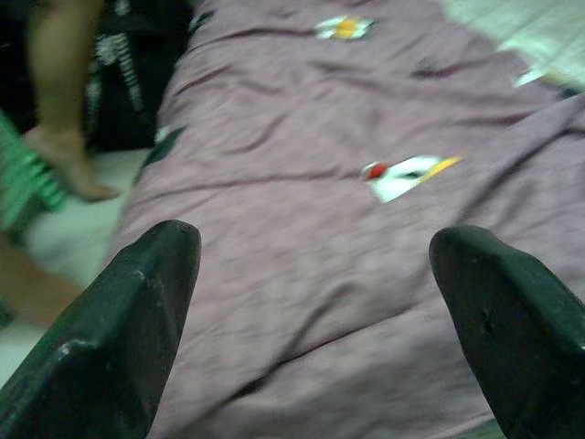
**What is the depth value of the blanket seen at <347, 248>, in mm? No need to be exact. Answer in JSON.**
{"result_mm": 193}

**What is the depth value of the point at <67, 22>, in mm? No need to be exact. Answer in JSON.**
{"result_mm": 807}

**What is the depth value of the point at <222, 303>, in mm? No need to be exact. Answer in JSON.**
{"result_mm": 193}

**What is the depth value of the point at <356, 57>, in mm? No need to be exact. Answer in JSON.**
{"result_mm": 465}

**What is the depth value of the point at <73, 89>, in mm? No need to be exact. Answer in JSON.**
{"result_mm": 835}

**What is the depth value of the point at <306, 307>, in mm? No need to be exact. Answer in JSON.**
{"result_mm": 175}

